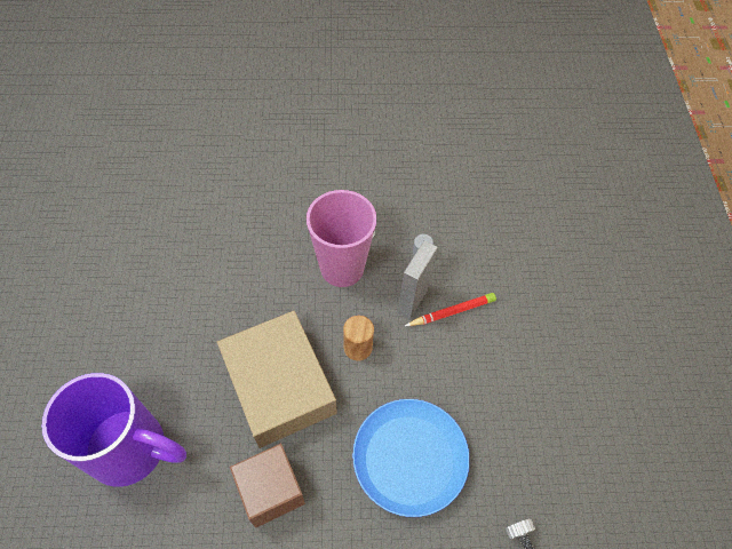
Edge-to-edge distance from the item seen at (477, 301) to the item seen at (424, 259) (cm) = 0.4
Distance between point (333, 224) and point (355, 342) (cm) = 13.5
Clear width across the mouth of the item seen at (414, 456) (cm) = 10.4
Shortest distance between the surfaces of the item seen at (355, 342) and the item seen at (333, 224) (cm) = 5.3
